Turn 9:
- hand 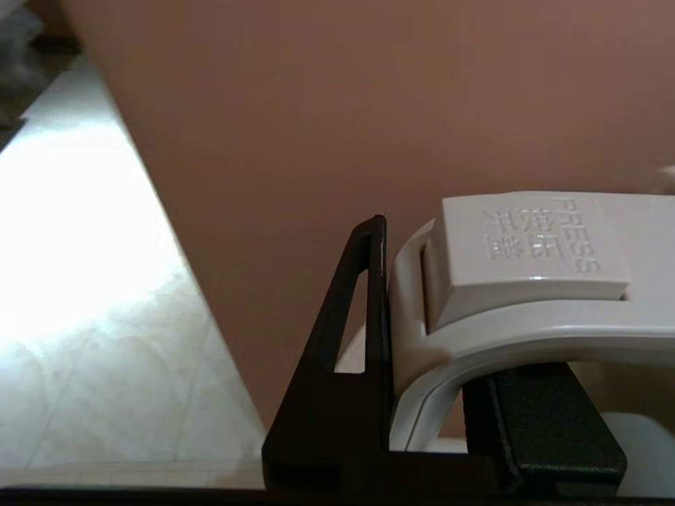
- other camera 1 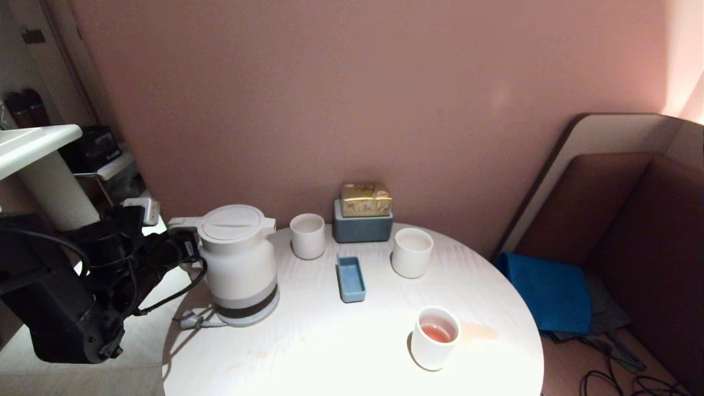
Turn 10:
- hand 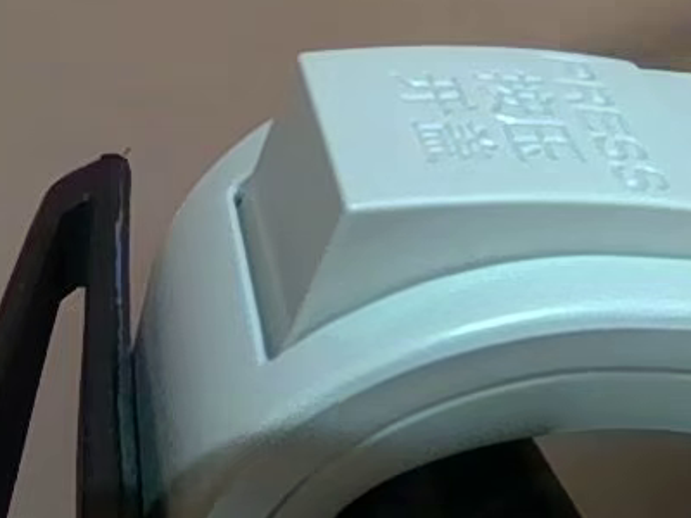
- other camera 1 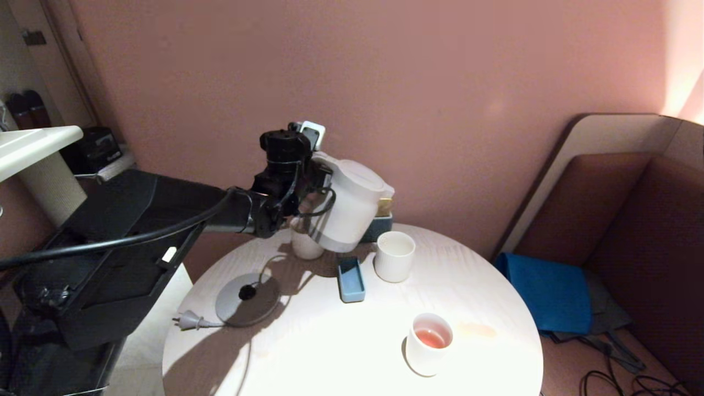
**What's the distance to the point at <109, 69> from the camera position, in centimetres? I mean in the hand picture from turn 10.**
Roughly 29.1 cm from the viewpoint.

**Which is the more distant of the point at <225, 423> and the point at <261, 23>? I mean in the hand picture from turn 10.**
I'd go with the point at <261, 23>.

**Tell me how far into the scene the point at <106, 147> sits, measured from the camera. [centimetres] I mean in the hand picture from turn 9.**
Close to 181.8 cm.

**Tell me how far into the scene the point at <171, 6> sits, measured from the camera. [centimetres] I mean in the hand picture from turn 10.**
About 28.6 cm.

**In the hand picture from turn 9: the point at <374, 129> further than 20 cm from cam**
yes

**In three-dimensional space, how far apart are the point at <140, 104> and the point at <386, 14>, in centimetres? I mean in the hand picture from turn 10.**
That's roughly 7.1 cm.

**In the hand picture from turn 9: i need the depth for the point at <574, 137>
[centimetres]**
Estimated at 39.9 cm.

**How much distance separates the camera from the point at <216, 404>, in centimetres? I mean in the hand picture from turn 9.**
110.7 cm.

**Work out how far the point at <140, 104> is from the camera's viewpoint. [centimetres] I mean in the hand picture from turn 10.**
The depth is 30.3 cm.

